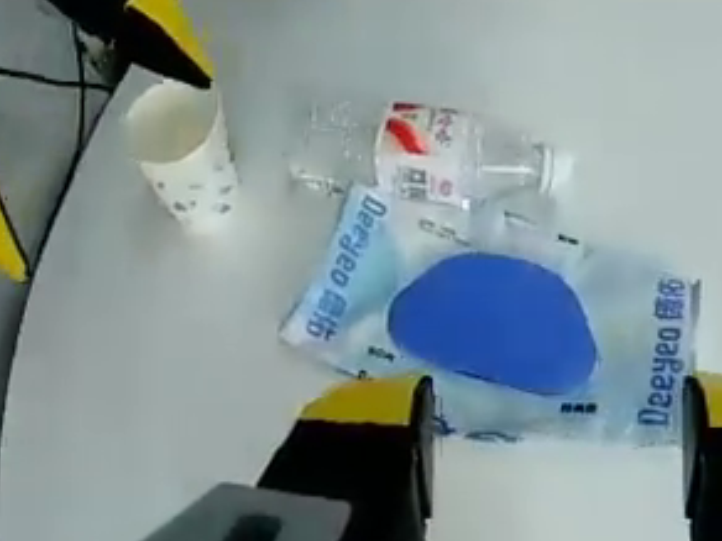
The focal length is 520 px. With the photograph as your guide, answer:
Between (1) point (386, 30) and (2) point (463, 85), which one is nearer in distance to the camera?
(2) point (463, 85)

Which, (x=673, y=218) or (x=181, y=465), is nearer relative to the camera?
(x=181, y=465)

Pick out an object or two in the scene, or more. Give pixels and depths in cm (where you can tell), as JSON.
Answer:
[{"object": "white paper cup", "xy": [184, 151]}, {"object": "clear bottle", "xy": [428, 154]}, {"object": "flat plastic pack", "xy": [500, 324], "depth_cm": 27.1}]

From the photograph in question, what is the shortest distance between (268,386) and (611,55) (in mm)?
376

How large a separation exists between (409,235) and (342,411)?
21.3 centimetres

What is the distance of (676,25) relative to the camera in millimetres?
395

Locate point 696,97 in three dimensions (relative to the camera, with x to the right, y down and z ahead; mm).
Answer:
(271, -137, 345)

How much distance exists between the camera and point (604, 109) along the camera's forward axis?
0.351m

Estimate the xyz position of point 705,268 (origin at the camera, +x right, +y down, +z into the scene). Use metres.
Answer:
(0.211, 0.007, 0.275)

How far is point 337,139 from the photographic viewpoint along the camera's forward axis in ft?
1.005

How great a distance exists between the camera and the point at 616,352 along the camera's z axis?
248 millimetres

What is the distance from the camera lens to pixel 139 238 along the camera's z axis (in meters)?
0.348

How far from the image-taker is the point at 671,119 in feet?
1.107

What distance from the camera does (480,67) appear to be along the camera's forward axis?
15.33 inches

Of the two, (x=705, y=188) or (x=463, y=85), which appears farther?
(x=463, y=85)

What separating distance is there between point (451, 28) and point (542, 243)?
0.240m

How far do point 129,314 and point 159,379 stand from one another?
0.163 ft

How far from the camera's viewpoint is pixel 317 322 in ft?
0.950
